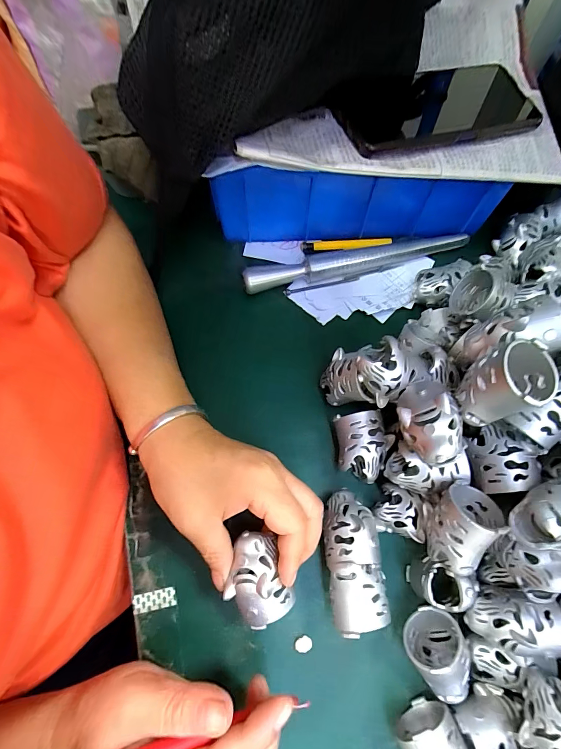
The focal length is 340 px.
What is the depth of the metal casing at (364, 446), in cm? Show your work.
Edge pixels: (369, 409), (369, 484)
Real size ≈ 5.9 cm
Apparent size = 484 - 409 = 75 px
Distance from the camera = focal length × real size / apparent size = 340 × 5.9 / 75 = 26.7 cm
